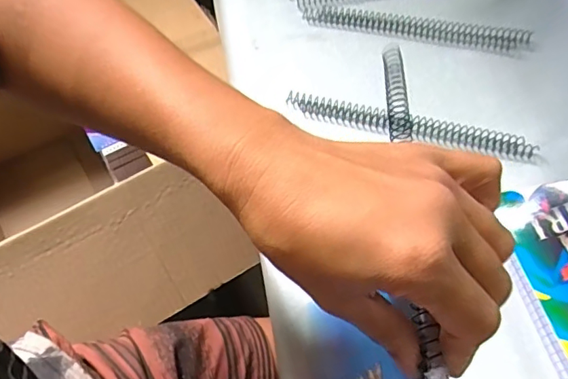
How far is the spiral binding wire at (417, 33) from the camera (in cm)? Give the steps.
Endpoints: (302, 14), (532, 44)
True size ≈ 23.4 cm
Apparent size = √((532 - 302)² + (44 - 14)²) = 232 px
Focal length ≈ 490 px
Depth = focal length × true size / apparent size = 490 × 23.4 / 232 = 49.4 cm
